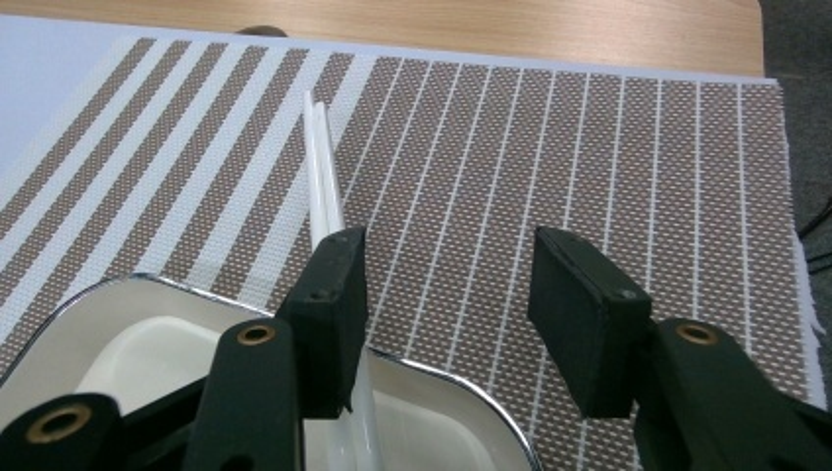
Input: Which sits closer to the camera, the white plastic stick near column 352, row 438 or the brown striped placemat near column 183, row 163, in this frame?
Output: the white plastic stick
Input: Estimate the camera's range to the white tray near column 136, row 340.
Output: about 0.138 metres
